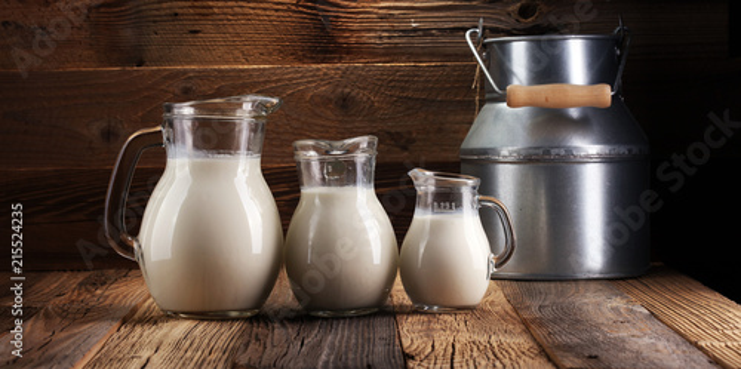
Planning a pinch grasp: is the aluminum milk can at (562,156) narrower than the 0.47 m finger gap? True or false?
True.

What size is the wooden grip on milk can at (559,95) along its longest edge? I need it in m. Round it. Leave out the unit.
0.1

is the large glass pitcher at (203,211) over 0.073 m wide
True or false?
True.

